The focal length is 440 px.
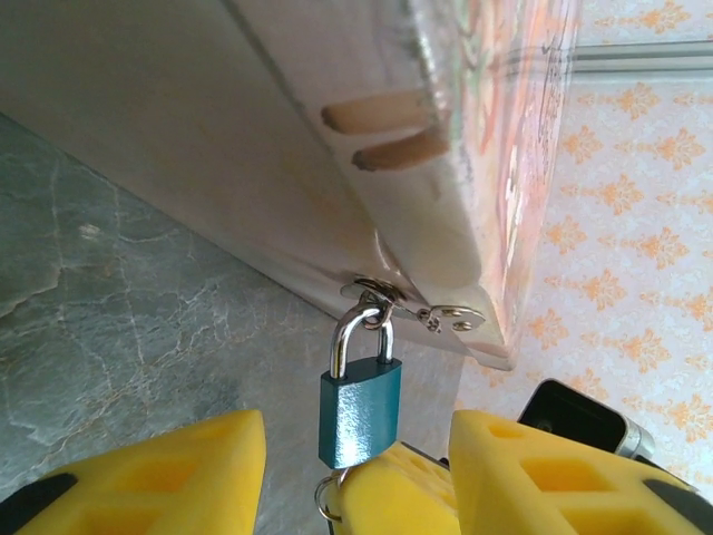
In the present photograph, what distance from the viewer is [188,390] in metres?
0.137

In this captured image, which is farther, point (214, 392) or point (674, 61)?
point (674, 61)

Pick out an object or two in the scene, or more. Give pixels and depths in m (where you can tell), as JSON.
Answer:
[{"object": "small blue padlock", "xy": [360, 415], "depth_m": 0.115}, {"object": "key ring", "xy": [324, 496]}]

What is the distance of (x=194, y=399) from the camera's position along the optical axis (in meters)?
0.140

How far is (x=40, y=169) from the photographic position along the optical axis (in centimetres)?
8.8

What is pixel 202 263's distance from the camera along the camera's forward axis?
0.436 feet

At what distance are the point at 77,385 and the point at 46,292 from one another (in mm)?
25

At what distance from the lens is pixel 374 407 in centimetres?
11.8

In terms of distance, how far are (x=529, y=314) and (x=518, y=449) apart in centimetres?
63.0

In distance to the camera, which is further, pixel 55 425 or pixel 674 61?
pixel 674 61

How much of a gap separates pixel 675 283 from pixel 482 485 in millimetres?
661

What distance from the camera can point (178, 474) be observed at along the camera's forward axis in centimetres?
7.1

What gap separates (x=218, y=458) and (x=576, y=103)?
766 mm

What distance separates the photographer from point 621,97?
2.130 feet

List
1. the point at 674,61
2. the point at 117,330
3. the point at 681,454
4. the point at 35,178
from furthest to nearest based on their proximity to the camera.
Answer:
1. the point at 674,61
2. the point at 681,454
3. the point at 117,330
4. the point at 35,178

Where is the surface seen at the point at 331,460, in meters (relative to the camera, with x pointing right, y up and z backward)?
(-0.005, -0.051, -0.116)

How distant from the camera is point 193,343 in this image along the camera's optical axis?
0.135 metres

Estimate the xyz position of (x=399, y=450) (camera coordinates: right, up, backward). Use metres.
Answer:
(0.016, -0.062, -0.147)
